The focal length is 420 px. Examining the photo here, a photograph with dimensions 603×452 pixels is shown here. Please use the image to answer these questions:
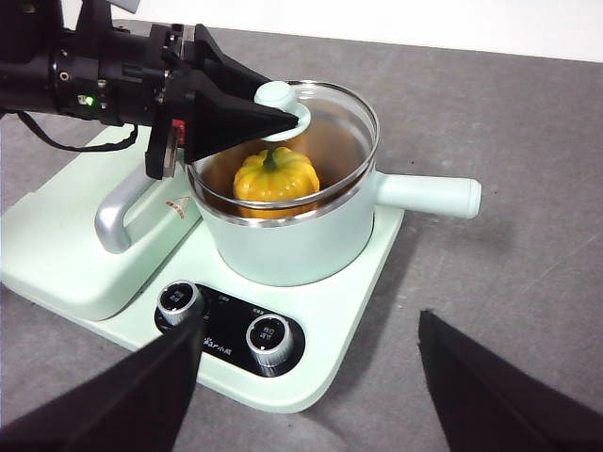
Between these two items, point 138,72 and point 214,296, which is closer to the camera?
point 138,72

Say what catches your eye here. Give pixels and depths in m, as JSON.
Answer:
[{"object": "grey counter", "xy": [509, 282], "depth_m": 0.400}, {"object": "pumpkin", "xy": [275, 182], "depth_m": 0.378}]

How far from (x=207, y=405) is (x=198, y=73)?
26.1 cm

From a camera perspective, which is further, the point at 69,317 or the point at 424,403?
the point at 69,317

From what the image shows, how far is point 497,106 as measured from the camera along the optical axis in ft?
1.911

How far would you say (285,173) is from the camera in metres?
0.383

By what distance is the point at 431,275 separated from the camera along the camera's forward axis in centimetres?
41.5

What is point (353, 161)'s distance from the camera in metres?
0.366

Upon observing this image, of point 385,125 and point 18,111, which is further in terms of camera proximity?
point 385,125

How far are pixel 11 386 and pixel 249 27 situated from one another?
72.5 centimetres

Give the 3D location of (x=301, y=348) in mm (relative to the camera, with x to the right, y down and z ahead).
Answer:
(-6, 93, 317)

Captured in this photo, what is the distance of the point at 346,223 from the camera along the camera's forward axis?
0.329 meters

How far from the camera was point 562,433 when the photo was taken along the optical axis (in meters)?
0.067

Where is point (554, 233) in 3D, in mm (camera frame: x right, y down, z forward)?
(248, 9, 431)

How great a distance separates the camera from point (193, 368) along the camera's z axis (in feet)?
0.371

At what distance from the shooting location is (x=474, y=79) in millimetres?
634

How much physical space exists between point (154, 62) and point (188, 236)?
0.180 m

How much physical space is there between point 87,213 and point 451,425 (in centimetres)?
38.9
